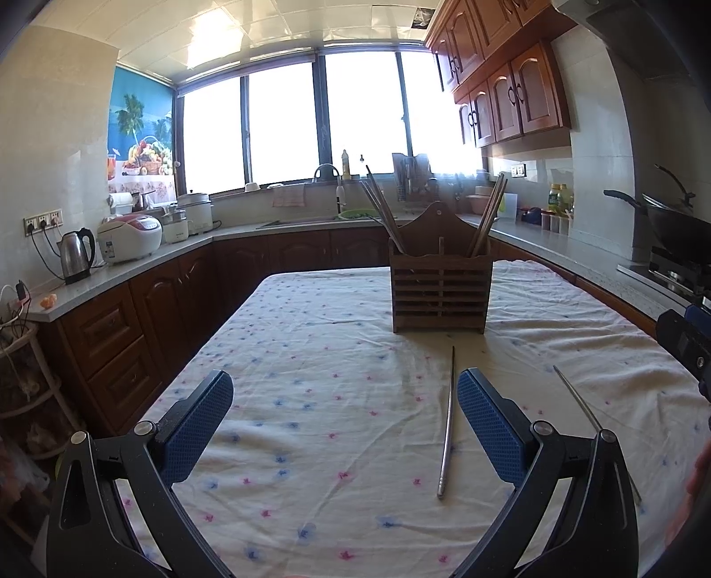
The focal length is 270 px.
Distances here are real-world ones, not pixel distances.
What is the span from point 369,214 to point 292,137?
102.1 cm

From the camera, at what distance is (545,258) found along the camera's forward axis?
0.647 m

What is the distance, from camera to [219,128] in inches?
74.84

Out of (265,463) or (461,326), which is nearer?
(265,463)

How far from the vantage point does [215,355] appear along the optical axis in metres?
0.360

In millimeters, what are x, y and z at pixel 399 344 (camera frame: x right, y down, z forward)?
(78, 72, 363)

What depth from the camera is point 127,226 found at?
90.9cm

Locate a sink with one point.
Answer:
(328, 219)

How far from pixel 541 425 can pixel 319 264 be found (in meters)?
1.469

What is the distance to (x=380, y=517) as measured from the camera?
0.464 feet

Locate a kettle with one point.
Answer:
(76, 256)

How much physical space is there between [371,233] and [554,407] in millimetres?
1304

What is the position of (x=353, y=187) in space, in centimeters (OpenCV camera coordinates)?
(8.4, -73.8, 185.3)

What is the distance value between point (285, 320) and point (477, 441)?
350 millimetres

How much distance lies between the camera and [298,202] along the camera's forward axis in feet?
6.237

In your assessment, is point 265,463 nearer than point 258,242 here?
Yes

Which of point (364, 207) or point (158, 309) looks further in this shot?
point (364, 207)

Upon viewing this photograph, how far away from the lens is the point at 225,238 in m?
1.475

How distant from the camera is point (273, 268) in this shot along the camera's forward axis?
1526 mm

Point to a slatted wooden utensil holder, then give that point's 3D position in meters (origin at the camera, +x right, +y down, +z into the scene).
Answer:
(440, 293), at (0.136, 0.002, 0.364)
